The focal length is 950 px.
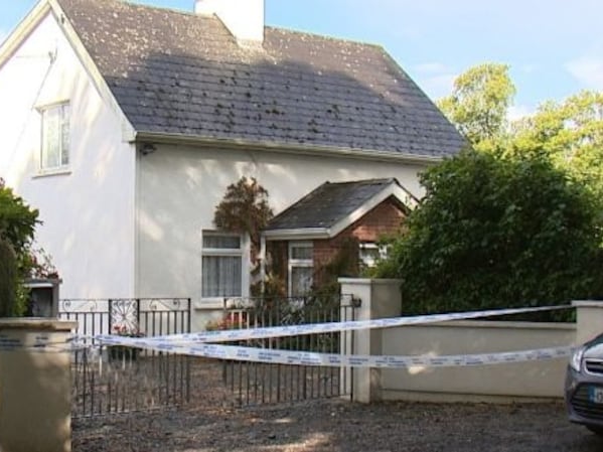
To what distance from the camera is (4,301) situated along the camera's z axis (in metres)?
8.11

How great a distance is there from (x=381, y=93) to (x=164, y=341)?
1622cm

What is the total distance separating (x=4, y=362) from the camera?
7618 mm

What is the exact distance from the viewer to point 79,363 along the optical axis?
37.9 ft

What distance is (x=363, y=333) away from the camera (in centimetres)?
1157

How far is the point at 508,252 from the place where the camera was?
12146 millimetres

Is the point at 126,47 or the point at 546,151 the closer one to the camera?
the point at 546,151

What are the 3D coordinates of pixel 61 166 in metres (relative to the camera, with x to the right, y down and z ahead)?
(-5.22, -1.29, 20.55)

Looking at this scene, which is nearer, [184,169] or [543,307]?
[543,307]

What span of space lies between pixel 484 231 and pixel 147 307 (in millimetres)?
8178

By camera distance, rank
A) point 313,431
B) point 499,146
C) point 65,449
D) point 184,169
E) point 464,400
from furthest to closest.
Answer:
point 184,169
point 499,146
point 464,400
point 313,431
point 65,449

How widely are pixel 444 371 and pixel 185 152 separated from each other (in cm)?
915

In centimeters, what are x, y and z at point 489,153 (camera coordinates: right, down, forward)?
(254, -98, 1293)

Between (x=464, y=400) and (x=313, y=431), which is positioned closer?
(x=313, y=431)

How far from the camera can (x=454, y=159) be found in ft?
42.8

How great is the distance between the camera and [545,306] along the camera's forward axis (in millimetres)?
11579

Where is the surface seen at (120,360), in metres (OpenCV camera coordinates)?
(-2.27, 1.69, 11.84)

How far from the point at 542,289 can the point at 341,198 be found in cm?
835

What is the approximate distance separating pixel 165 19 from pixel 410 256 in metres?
11.8

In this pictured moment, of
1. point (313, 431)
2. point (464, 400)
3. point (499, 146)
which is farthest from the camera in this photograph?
point (499, 146)

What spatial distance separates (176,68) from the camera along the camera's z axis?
20211 millimetres

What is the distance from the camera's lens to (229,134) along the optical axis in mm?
19318

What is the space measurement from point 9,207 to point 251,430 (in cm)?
338
